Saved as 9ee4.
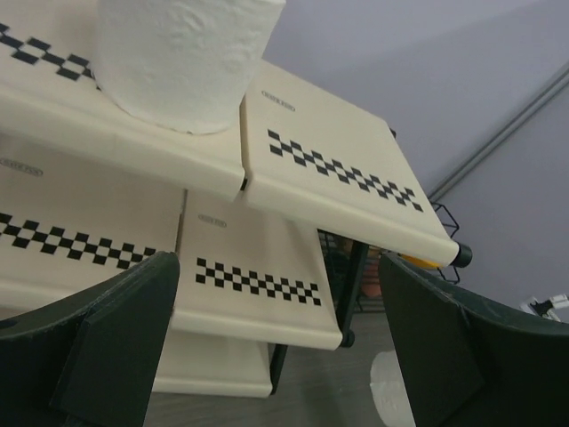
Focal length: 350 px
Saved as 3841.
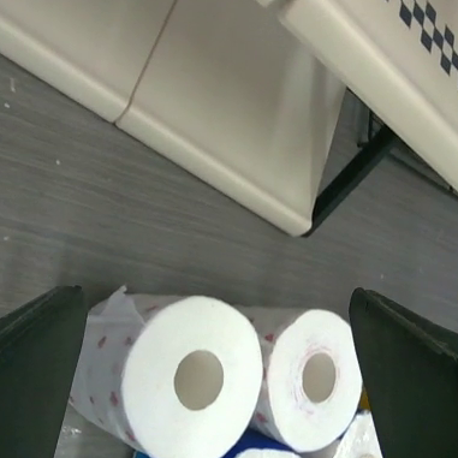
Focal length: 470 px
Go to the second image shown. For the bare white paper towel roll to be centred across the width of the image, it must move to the left.
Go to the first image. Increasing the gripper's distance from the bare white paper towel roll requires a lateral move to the right.
